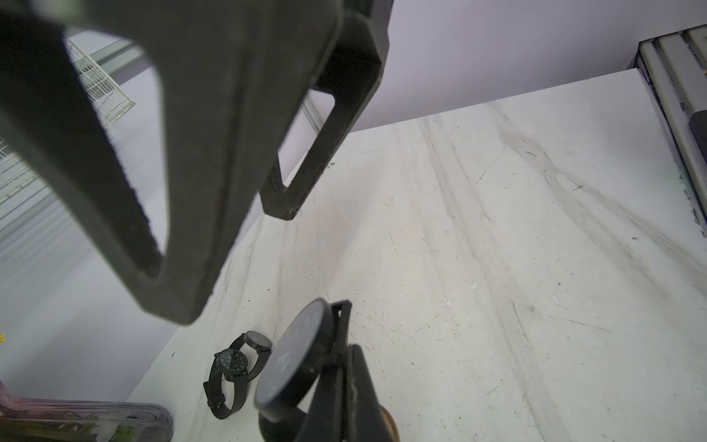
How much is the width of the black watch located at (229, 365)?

approximately 5.3 centimetres

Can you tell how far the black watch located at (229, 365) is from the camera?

approximately 32.8 centimetres

